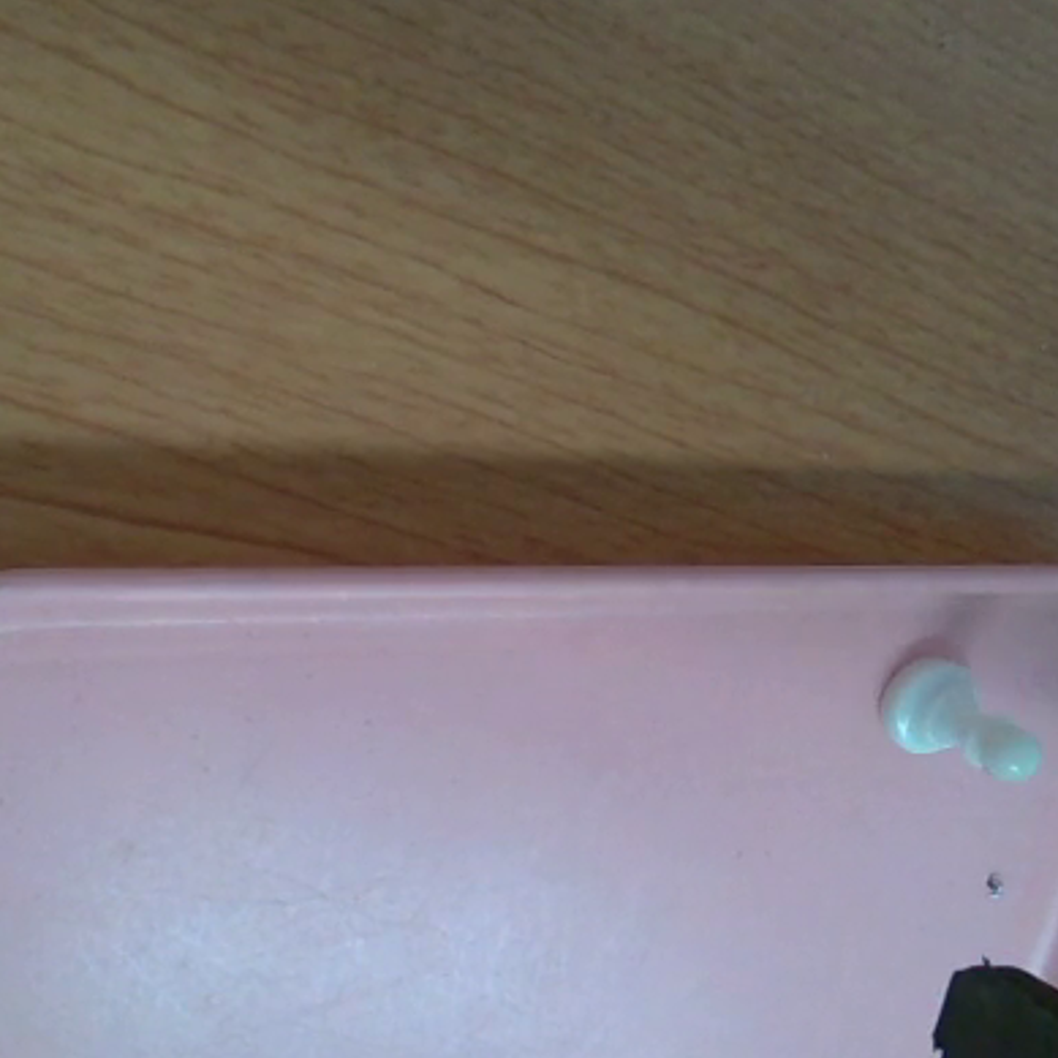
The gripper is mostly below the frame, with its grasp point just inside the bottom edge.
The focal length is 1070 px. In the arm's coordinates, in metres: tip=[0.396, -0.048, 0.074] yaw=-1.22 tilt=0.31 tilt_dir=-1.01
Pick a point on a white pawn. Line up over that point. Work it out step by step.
White pawn: pixel (928, 705)
Going straight down, the gripper lands at: (320, 753)
Gap right in the picture: about 0.096 m
Gap up in the picture: about -0.003 m
Picture right, in the arm's axes = (cos(yaw), sin(yaw)) = (cos(-1.22), sin(-1.22)) = (0.344, -0.939)
Picture up, in the arm's axes = (-sin(yaw), cos(yaw)) = (0.939, 0.344)
Move = gap right * picture right + gap up * picture up = 0.096 * (0.344, -0.939) + (-0.003) * (0.939, 0.344) = (0.030, -0.091) m
New position = tip + move = (0.396, -0.048) + (0.030, -0.091) = (0.426, -0.139) m
Length of the move = sqrt(0.030^2 + (-0.091)^2) = 0.096 m
Lined up before the move (within 0.02 m)? 0.096 >= 0.02, so no
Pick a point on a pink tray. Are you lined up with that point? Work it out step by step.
Pink tray: pixel (409, 931)
Going straight down, the gripper lands at: (320, 753)
Gap right in the picture: about 0.013 m
Gap up in the picture: about -0.032 m
Picture right, in the arm's axes = (cos(yaw), sin(yaw)) = (cos(-1.22), sin(-1.22)) = (0.344, -0.939)
Picture up, in the arm's axes = (-sin(yaw), cos(yaw)) = (0.939, 0.344)
Move = gap right * picture right + gap up * picture up = 0.013 * (0.344, -0.939) + (-0.032) * (0.939, 0.344) = (-0.026, -0.023) m
New position = tip + move = (0.396, -0.048) + (-0.026, -0.023) = (0.370, -0.071) m
Length of the move = sqrt((-0.026)^2 + (-0.023)^2) = 0.035 m
Lined up (within 0.02 m)? 0.035 >= 0.02, so no
